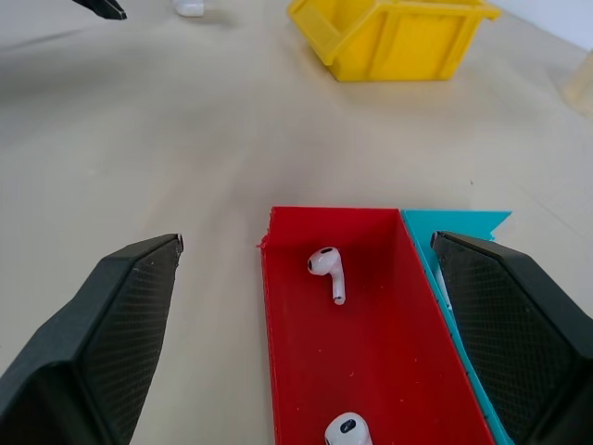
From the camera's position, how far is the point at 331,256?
8.17 inches

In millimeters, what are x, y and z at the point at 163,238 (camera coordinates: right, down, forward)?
(-34, 4, 96)

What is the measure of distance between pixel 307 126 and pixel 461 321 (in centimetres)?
26.1

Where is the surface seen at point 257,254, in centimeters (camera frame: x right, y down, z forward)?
(-2.1, 2.0, 22.4)

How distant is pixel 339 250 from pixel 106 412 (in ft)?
0.58

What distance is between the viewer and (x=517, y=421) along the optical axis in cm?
6.7

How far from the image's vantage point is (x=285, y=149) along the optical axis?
296mm

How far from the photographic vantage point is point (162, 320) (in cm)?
8.7

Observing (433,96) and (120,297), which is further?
(433,96)

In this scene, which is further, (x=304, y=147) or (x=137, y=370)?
(x=304, y=147)

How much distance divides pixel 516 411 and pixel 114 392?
2.87 inches

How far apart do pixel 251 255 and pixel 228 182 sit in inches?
2.61

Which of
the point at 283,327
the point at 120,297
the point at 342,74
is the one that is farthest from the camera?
the point at 342,74

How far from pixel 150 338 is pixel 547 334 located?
0.08 meters

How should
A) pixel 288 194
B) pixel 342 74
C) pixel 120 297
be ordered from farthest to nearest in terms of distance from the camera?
1. pixel 342 74
2. pixel 288 194
3. pixel 120 297

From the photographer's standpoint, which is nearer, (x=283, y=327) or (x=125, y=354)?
(x=125, y=354)

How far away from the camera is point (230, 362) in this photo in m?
0.18

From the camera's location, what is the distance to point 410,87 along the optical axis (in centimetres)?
40.3

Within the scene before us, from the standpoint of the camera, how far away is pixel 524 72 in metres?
0.48

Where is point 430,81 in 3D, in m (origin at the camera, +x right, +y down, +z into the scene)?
(0.161, -0.163, 0.419)

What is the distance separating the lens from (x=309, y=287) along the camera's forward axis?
8.26 inches

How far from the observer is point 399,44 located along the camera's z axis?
0.35m

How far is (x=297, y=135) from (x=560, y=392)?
27.6 cm
